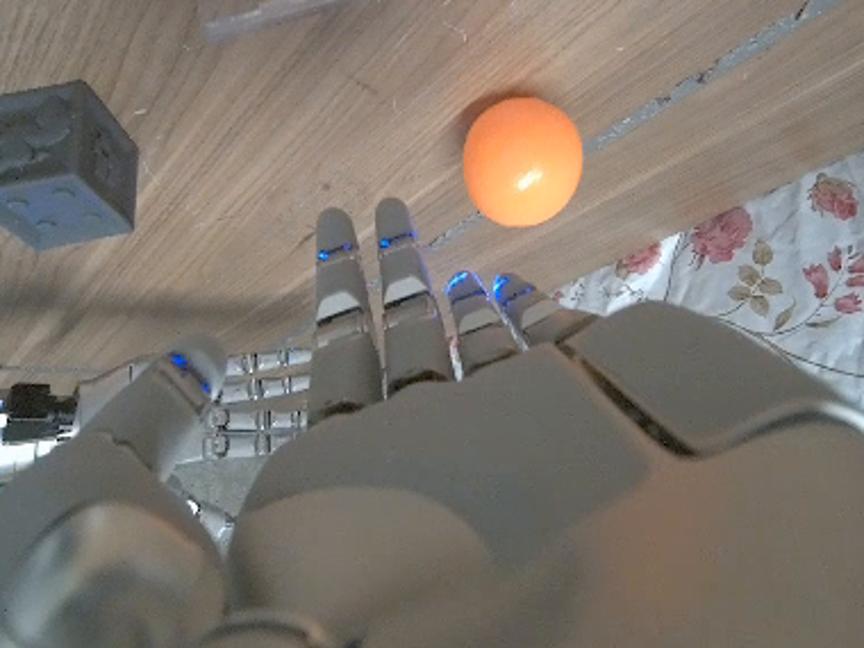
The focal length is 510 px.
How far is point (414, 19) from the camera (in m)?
0.26
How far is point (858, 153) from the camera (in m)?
0.49
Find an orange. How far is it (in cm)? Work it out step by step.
Pixel: (524, 144)
Opposite edges: (464, 162), (580, 162)
Apparent size = 580 − 464 = 116 px
True size ≈ 6.9 cm
Depth = focal length × true size ÷ apparent size = 510 × 6.9 ÷ 116 = 30.3 cm
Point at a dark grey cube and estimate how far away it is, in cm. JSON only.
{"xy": [48, 180], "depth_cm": 23.6}
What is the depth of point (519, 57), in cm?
30.0
